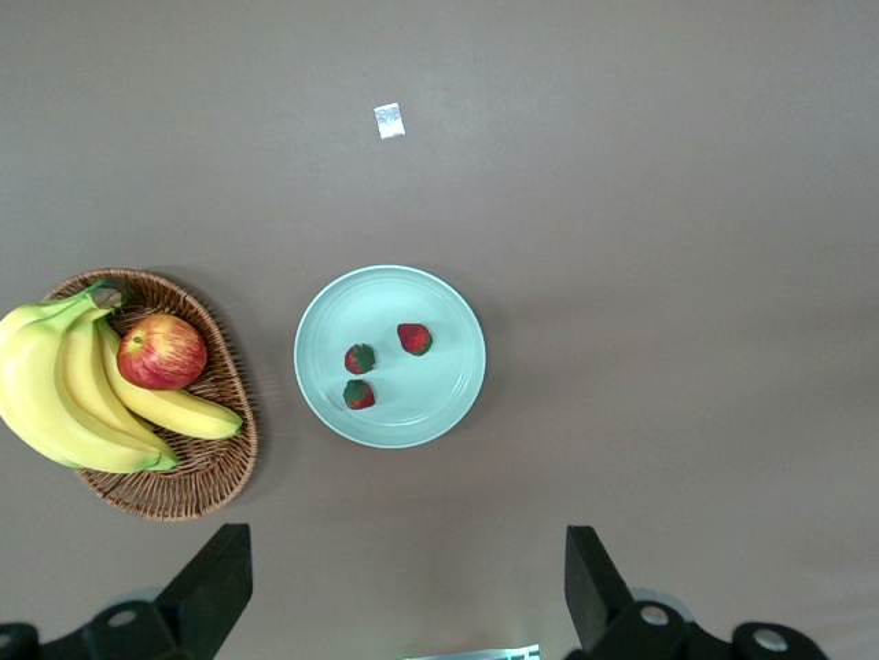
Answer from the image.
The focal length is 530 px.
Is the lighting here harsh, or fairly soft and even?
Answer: Fairly soft and even
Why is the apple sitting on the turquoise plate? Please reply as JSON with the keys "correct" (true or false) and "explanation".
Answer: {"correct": false, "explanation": "The apple isn't on the plate; it's resting with the bananas in the basket."}
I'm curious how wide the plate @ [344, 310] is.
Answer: 20 centimeters
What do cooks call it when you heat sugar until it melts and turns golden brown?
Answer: Caramelizing
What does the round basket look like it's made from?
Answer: Woven wicker
